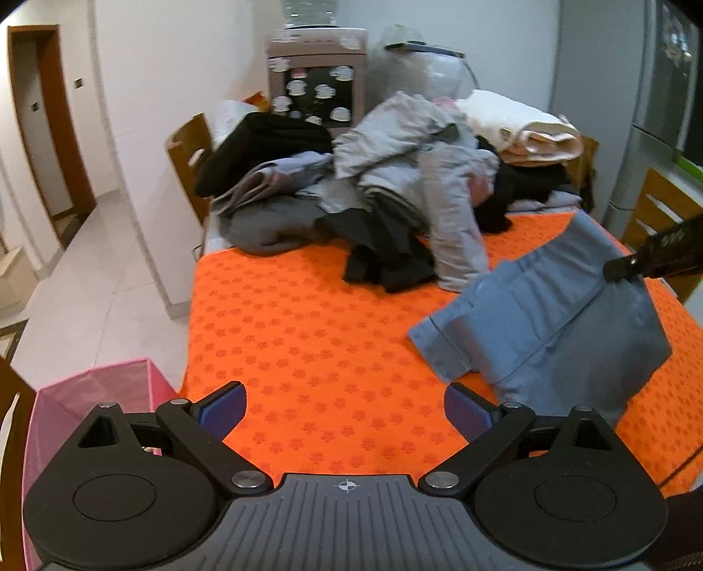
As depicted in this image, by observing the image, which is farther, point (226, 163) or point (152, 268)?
point (152, 268)

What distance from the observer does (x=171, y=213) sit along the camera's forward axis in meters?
1.081

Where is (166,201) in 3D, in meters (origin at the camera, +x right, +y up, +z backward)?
(-0.672, 0.386, -1.044)

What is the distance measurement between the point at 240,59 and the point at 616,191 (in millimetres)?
1536

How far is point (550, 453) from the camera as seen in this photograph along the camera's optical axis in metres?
0.062

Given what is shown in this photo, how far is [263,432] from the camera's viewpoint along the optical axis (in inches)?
10.26

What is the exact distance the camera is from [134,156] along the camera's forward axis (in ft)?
2.912

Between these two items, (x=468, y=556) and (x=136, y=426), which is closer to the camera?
(x=468, y=556)

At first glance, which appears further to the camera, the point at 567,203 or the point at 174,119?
the point at 174,119

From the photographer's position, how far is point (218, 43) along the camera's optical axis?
2.390 feet

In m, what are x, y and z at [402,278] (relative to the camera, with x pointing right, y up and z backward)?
(0.064, 0.031, -0.378)

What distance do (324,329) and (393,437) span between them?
138mm

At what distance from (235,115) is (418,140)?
1.903 ft

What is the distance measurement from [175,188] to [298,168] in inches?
33.40

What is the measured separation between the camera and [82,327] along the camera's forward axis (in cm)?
136.9

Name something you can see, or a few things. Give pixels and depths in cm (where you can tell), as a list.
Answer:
- blue garment (549,316)
- pink fabric bin (88,404)
- water dispenser (317,79)
- orange mat (308,343): 33.4 cm

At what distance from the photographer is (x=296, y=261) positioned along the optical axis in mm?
434

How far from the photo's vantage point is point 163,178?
980 millimetres
